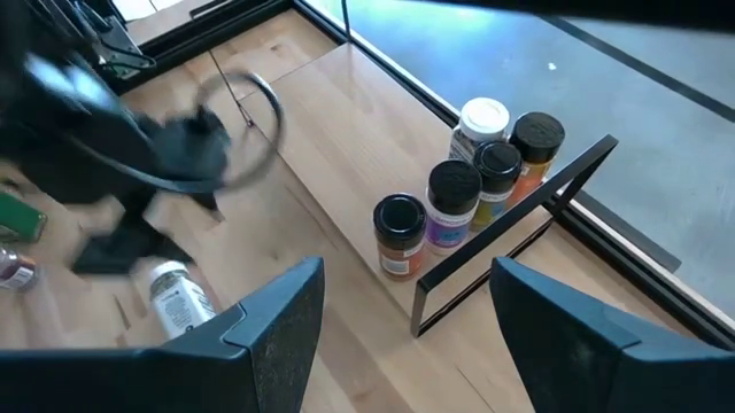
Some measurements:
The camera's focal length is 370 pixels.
Q1. To point the jaws dead-on at the white-lidded jar at (484, 116), how much should they move horizontally and vertically in the end effector's frame?
(a) right: 92mm / up: 14mm
(b) left: 92mm / up: 14mm
A1. (a) right: 92mm / up: 14mm

Q2. I want to know the distance between the gripper fingertips and the purple label.
(a) 256mm
(b) 123mm
A2. (a) 256mm

Q3. From the fingertips, how far forward (along the gripper axis) is the white-lidded jar at (484, 116)?
(a) 67mm
(b) 262mm
(c) 519mm
(d) 133mm
A3. (b) 262mm

